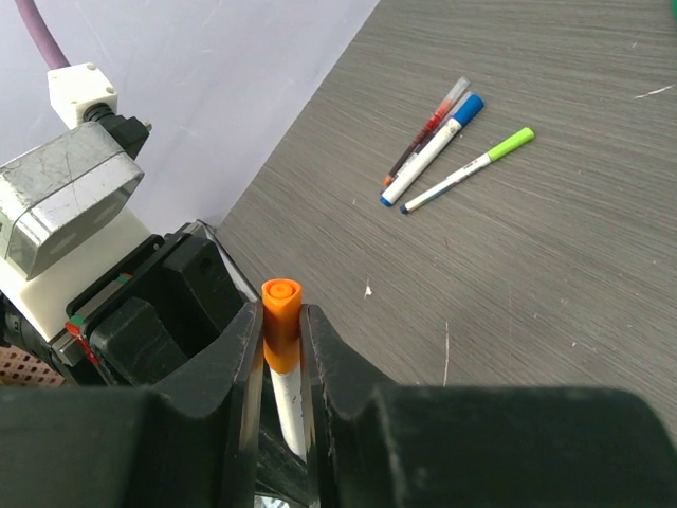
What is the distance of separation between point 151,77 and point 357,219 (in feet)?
1.174

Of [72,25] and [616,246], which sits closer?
[616,246]

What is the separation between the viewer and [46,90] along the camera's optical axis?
54.9 centimetres

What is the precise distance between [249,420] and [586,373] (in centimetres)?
31.8

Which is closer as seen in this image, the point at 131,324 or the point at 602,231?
the point at 131,324

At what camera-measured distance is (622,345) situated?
33.3 centimetres

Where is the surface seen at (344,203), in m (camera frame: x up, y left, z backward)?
(0.061, -0.005, -0.561)

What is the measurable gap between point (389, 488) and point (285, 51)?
0.751m

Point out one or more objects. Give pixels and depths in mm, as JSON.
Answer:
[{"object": "orange cap", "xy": [280, 320], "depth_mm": 134}]

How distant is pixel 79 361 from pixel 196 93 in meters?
0.584

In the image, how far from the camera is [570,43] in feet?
1.497

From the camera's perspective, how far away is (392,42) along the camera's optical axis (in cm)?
62.7

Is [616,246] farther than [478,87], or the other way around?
[478,87]

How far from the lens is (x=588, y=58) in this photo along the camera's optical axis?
0.439 meters

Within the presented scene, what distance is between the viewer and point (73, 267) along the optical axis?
0.511ft

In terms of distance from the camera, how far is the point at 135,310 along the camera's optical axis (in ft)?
0.499

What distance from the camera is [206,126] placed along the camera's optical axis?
0.691 metres

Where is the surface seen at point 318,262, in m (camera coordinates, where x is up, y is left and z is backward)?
(-0.011, 0.025, -0.547)
